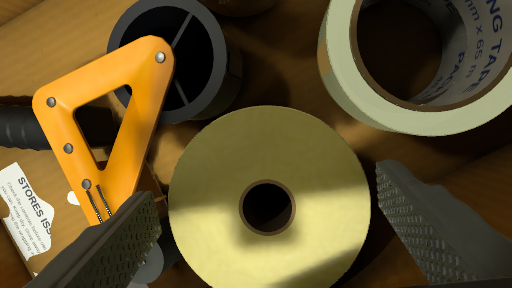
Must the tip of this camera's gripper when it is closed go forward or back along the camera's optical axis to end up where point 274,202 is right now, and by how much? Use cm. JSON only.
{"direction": "forward", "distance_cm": 6.8}

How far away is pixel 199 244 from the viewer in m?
0.19

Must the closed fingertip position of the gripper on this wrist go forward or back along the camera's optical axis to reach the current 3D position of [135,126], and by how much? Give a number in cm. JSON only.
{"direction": "forward", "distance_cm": 4.2}

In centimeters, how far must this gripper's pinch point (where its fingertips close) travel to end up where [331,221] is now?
3.6

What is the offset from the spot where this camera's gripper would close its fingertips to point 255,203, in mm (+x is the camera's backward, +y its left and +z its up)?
(-48, 4, -10)

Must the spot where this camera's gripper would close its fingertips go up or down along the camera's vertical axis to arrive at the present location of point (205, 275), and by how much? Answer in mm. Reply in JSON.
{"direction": "down", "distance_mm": 42}

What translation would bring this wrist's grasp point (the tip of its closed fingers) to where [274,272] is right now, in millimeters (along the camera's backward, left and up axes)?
(-5, -5, -39)

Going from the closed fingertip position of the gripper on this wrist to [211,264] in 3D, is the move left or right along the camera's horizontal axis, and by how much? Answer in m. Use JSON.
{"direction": "left", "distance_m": 0.027}

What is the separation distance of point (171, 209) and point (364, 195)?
0.10 meters

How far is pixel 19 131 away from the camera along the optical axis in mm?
261

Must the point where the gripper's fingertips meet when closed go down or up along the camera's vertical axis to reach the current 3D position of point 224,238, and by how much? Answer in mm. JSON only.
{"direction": "down", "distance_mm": 22}

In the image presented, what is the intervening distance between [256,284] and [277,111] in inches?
3.55

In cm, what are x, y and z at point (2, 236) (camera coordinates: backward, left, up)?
(-30.3, 21.0, -7.7)

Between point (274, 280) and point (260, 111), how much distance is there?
0.287 ft

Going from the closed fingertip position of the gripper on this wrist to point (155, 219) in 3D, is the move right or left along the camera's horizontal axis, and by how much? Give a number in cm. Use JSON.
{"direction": "left", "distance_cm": 5.4}

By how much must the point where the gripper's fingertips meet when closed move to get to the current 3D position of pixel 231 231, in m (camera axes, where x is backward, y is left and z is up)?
(-0.006, 0.017, -0.018)

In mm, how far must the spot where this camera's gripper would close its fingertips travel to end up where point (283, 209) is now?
42

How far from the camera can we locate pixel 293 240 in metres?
0.19

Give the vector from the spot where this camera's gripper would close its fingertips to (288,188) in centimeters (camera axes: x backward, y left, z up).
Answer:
(-0.2, -1.2, 0.5)

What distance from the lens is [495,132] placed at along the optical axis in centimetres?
27.2
